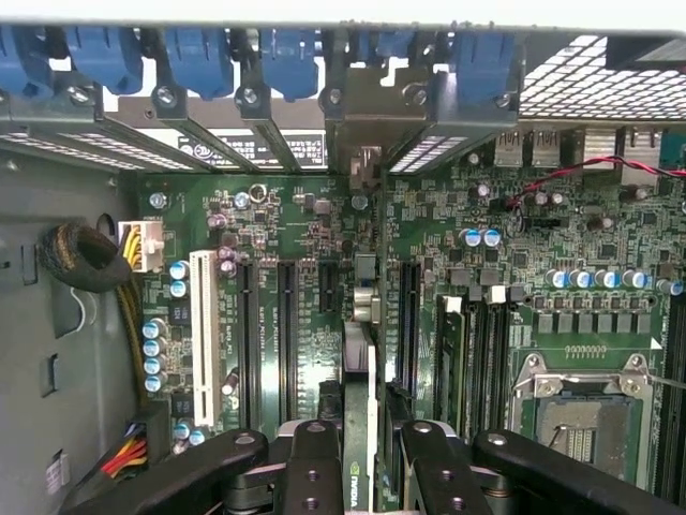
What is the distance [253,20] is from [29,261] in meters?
0.133

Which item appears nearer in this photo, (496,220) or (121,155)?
(121,155)

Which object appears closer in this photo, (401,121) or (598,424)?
(401,121)

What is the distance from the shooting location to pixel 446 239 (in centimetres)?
21.4

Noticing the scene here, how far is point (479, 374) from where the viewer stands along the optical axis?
0.720ft

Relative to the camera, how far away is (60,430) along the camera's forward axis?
0.163m

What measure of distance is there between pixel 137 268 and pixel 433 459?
154mm

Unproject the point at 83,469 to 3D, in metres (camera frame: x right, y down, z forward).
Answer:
(-0.109, 0.087, 0.176)

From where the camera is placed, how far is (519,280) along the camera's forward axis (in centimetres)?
21.7

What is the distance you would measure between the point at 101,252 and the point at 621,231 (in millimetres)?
247

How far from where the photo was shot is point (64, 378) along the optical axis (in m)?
0.165

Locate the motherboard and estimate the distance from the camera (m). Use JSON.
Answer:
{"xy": [301, 225], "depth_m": 0.213}

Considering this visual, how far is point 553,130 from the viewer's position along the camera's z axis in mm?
186

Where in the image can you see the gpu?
(354, 430)

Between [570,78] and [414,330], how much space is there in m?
0.131

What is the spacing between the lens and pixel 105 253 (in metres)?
0.174

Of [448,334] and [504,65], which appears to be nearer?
[504,65]

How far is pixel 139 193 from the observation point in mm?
209

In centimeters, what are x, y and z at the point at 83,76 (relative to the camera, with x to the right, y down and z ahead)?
(-6.1, -4.3, 9.8)
